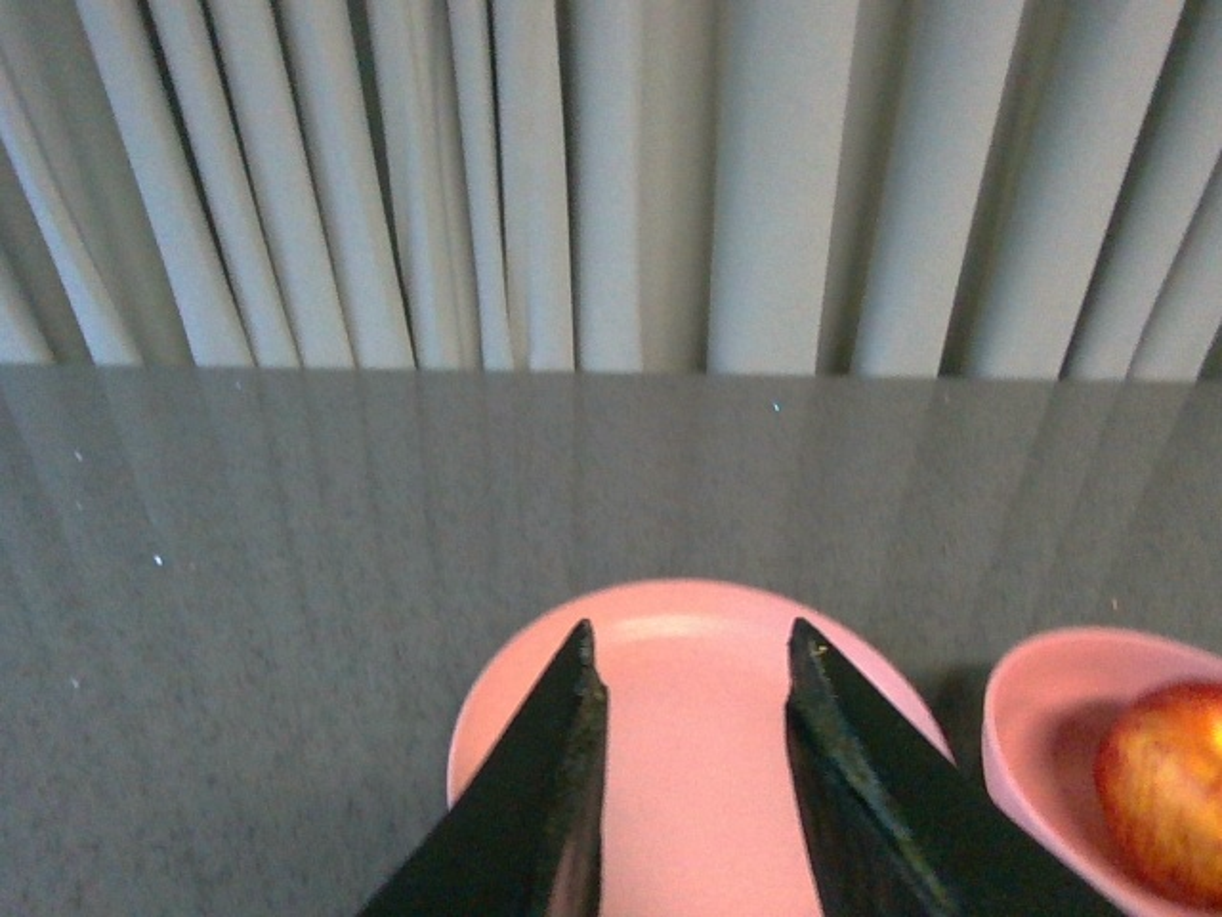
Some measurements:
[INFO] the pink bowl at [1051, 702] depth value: 312 millimeters.
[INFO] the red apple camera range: 252 millimeters.
